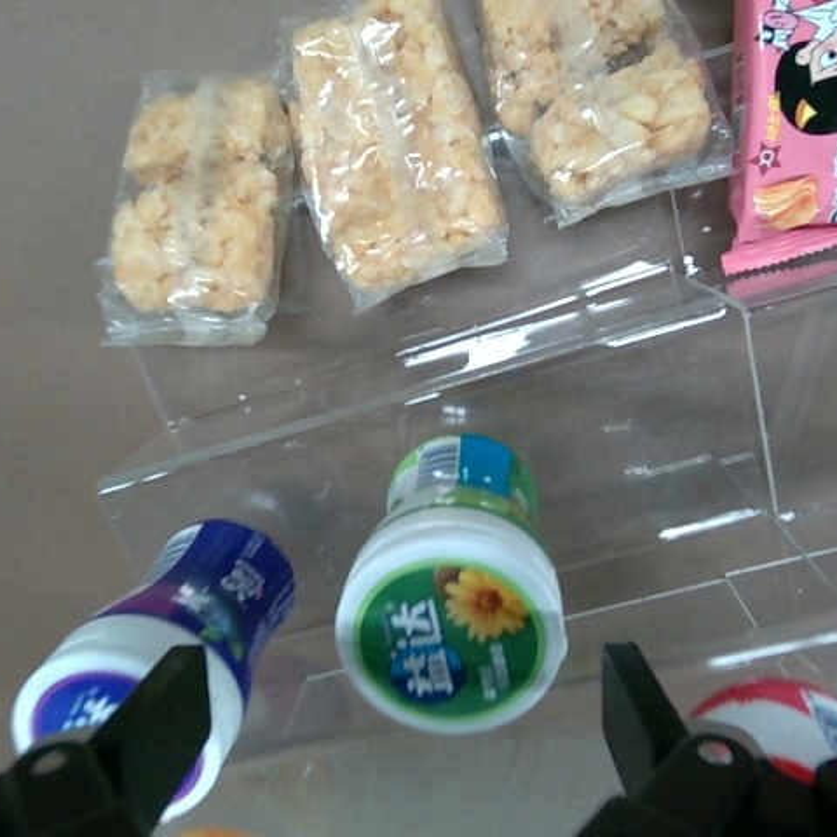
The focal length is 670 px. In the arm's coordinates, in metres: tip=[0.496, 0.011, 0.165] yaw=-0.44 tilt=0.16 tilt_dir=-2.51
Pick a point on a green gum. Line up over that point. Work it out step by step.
Green gum: at (450, 611)
Spot straight below the gripper: (414, 638)
Error right in the image ≈ 0.009 m
Error up in the image ≈ 0.007 m
Image right, in the arm's axes = (cos(yaw), sin(yaw)) = (cos(-0.44), sin(-0.44)) = (0.905, -0.426)
Image up, in the arm's axes = (-sin(yaw), cos(yaw)) = (0.426, 0.905)
Move = error right × image right + error up × image up = 0.009 × (0.905, -0.426) + 0.007 × (0.426, 0.905) = (0.011, 0.003) m
Target = tip + move = (0.496, 0.011) + (0.011, 0.003) = (0.507, 0.014) m
Distance to move = √(0.011² + 0.003²) = 0.011 m
Lined up already (within 0.02 m)? 0.011 < 0.02, so yes
